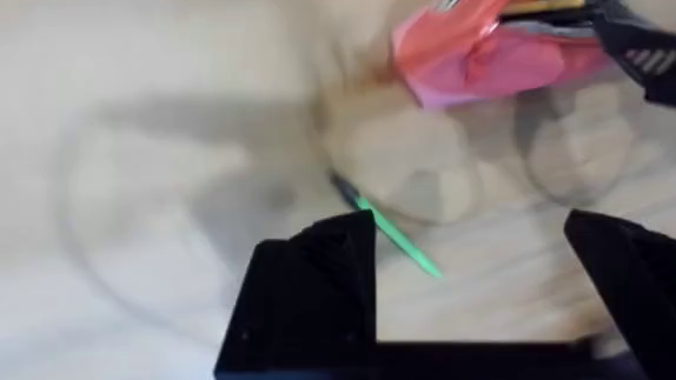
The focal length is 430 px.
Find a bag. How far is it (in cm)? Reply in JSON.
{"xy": [483, 62], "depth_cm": 32.9}
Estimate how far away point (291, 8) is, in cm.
35.1
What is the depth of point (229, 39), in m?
0.338
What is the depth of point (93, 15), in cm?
30.9
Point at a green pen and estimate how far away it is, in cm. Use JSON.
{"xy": [398, 240], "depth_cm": 39.3}
